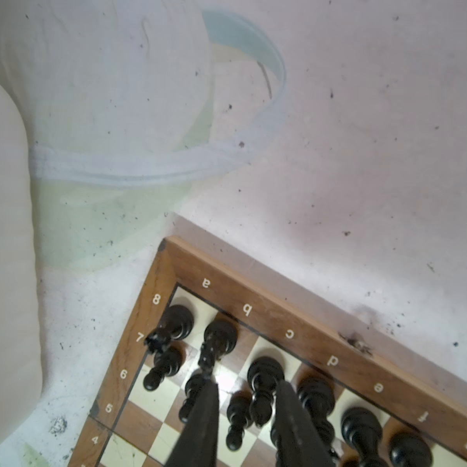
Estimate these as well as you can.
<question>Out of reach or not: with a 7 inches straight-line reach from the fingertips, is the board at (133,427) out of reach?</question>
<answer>no</answer>
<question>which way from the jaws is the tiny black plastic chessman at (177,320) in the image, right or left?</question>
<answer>left</answer>
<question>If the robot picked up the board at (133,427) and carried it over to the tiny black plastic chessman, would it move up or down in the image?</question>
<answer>up</answer>
